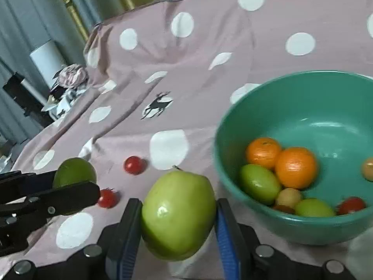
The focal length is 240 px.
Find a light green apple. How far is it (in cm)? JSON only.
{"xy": [178, 215], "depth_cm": 9.7}
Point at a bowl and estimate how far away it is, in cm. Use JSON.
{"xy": [316, 78], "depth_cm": 25.2}
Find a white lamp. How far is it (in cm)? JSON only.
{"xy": [47, 58], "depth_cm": 112.6}
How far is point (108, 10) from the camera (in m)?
1.021
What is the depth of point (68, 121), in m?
0.630
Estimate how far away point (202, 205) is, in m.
0.101
